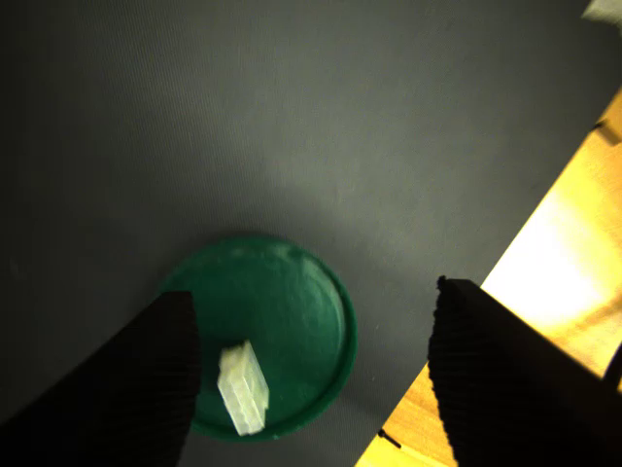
Q1. Taking 10 in as the threshold, is point (x=79, y=88) beyond it from the camera?
A1. no

Q2. I'm wondering how far point (x=545, y=270) is from point (x=412, y=295). Use inches.
A2. Close to 2 in.

Q3. Measure the straight-line distance from the lid @ (x=293, y=302) to point (x=315, y=29). Use inches.
A3. Estimated: 4 in.

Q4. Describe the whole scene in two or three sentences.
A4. A camera looks down past two dark gripper fingers at a dark grey surface. A round green dish or lid sits on it towards the bottom, holding a small whitish block. On the right is a strip of brightly lit yellowish wood, and part of something pale shows in the top right corner.

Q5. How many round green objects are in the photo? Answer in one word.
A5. One

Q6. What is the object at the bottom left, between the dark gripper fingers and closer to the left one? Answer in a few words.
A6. A round green dish or lid with a pale block on it

Q7. Tell me how far into the scene the lid @ (x=293, y=302) sits, measured from the camera. Use inches.
A7. Around 8 in.

